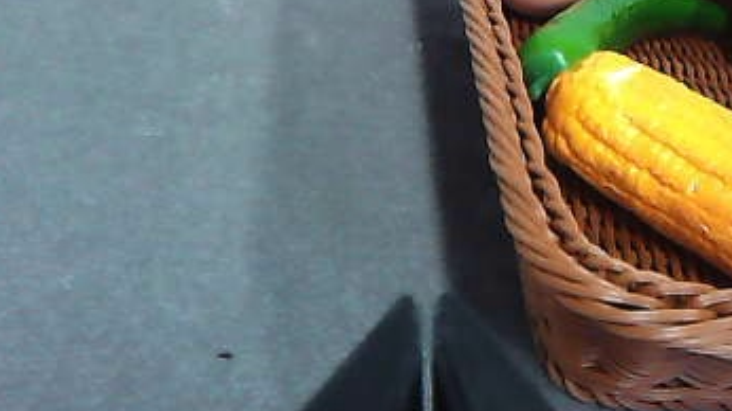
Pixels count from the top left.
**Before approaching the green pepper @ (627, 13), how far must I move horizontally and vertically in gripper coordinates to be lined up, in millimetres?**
84 mm to the right / 42 mm down.

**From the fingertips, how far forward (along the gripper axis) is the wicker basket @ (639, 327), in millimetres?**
~82 mm.

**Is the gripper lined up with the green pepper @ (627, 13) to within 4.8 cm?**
No.

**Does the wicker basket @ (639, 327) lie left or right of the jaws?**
Right.

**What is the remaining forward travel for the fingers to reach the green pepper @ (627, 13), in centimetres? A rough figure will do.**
~29 cm.

